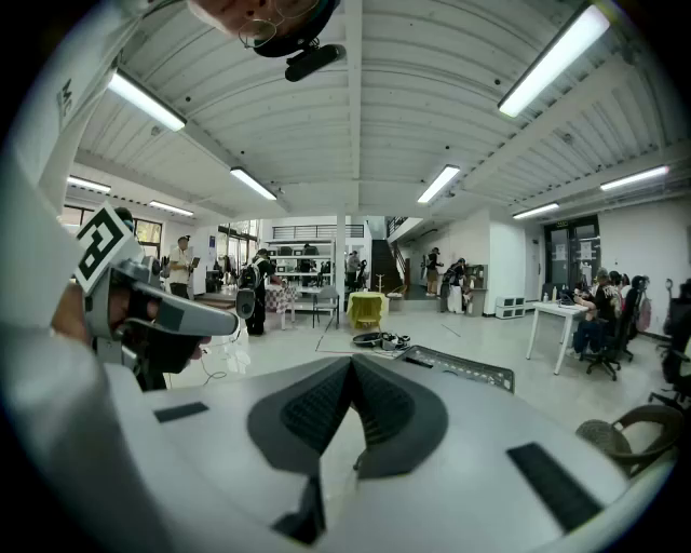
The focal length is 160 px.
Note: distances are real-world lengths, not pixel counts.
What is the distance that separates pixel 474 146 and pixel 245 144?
3.23 m

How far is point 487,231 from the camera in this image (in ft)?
10.91

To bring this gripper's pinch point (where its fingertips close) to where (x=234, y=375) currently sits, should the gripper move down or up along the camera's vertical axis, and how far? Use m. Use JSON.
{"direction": "down", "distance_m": 1.040}

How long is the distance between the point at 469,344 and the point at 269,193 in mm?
4264

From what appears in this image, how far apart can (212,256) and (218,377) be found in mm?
5951

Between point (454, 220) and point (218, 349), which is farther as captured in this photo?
point (454, 220)

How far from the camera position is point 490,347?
1.95 metres

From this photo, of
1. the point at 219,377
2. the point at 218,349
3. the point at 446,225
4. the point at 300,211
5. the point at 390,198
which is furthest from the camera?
the point at 446,225

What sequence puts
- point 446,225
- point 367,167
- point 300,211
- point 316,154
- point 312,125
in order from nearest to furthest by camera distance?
point 312,125 → point 316,154 → point 367,167 → point 300,211 → point 446,225

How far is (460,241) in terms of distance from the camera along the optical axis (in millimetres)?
4364

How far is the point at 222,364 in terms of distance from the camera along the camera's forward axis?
1.52m

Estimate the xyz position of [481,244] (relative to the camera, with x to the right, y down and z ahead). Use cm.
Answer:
(341.0, -80.8, 356.9)

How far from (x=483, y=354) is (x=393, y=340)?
134.4 cm

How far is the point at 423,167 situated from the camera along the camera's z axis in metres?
2.35

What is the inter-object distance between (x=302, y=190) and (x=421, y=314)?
163.66 inches

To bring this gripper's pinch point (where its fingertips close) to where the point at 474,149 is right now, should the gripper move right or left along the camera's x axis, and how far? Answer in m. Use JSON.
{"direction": "right", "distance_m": 1.784}

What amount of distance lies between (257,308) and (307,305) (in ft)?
5.32

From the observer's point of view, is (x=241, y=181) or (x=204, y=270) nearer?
(x=241, y=181)

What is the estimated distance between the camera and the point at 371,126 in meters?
1.59

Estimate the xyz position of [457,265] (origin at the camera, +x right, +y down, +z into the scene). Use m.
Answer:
(2.893, -0.279, 3.971)

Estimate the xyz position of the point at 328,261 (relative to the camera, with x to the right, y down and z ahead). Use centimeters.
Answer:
(-53.0, -32.3, 385.5)

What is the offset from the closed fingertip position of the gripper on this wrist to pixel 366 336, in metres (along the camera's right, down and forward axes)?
(0.251, 0.901, 2.335)

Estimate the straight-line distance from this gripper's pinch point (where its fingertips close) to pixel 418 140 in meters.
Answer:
2.66

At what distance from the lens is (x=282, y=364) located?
5.734 ft

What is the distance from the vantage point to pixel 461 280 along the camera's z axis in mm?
3972

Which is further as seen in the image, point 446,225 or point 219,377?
point 446,225

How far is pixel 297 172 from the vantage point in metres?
2.57
